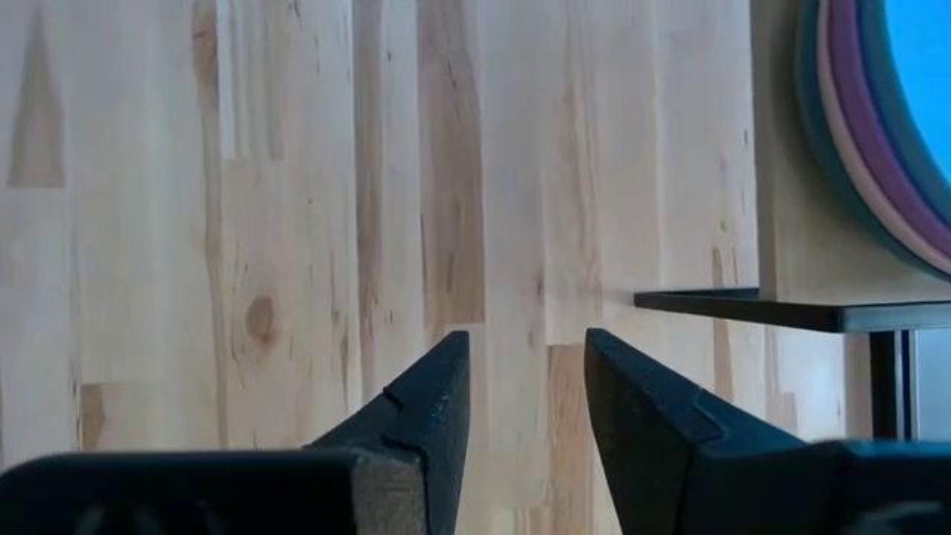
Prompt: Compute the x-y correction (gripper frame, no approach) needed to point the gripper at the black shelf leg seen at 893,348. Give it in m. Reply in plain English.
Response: To line the gripper up with the black shelf leg seen at 893,348 in its own frame, it should move 0.313 metres to the right and 0.136 metres down.

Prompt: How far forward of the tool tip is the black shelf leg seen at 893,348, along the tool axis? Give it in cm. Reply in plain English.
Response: For the fingertips to be even with the black shelf leg seen at 893,348, the arm must advance 23.6 centimetres.

